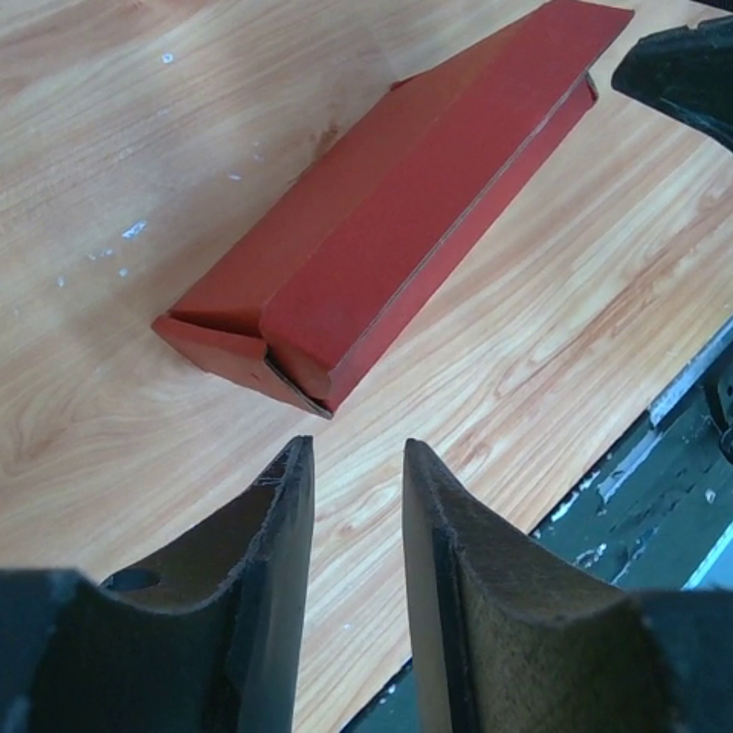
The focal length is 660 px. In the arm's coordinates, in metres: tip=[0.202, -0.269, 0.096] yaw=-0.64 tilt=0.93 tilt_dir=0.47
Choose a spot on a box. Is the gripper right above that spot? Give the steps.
Box: at (295, 313)
Going straight down, the gripper lands at: (218, 401)
Offset right in the picture ≈ -0.016 m, after correcting for the viewing angle (in raw pixels, the point is right of the landing spot)
Offset up in the picture ≈ 0.030 m
Picture right, in the arm's axes = (cos(yaw), sin(yaw)) = (cos(-0.64), sin(-0.64)) = (0.802, -0.597)
Picture up, in the arm's axes = (-sin(yaw), cos(yaw)) = (0.597, 0.802)
Move = offset right · picture right + offset up · picture up = -0.016 · (0.802, -0.597) + 0.030 · (0.597, 0.802) = (0.005, 0.034) m
Target = tip + move = (0.202, -0.269) + (0.005, 0.034) = (0.207, -0.235) m
Distance to move = √(0.005² + 0.034²) = 0.034 m
Lined up (within 0.02 m)? 0.034 ≥ 0.02, so no
